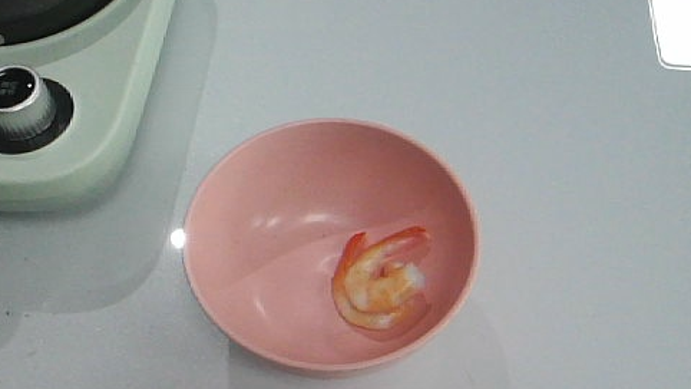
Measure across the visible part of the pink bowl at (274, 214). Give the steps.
Physical span ≈ 13.1 cm
Opposite edges: (185, 245), (476, 245)
Apparent span = 476 − 185 = 291 px
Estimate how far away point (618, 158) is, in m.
0.407
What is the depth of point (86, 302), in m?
0.376
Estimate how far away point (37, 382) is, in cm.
35.5
